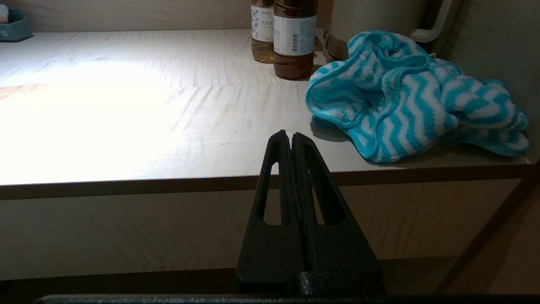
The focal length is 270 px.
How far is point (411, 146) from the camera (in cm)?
26.6
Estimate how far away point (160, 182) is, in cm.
26.2
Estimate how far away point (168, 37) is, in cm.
62.2
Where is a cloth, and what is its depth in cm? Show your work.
Pixel: (394, 95)
Edges: (396, 160), (444, 60)
Span in pixels = √((444 - 396)² + (160 - 60)²) = 111 px
Physical span ≈ 12.0 cm
Depth = focal length · physical span / span in pixels = 270 · 12.0 / 111 = 29.2 cm
